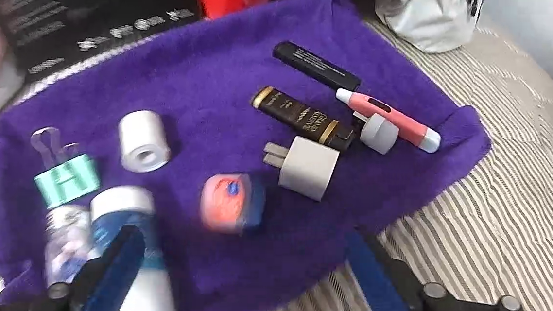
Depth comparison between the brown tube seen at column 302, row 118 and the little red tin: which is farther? The brown tube.
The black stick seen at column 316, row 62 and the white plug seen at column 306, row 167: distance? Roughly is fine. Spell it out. Eleven centimetres.
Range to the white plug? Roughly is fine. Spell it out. Seventeen centimetres.
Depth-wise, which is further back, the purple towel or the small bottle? The purple towel.
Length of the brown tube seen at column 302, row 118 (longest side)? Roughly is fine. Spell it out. Eight centimetres.
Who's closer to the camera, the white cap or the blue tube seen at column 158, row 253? The blue tube.
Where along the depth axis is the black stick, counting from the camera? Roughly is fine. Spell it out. Twenty-four centimetres.
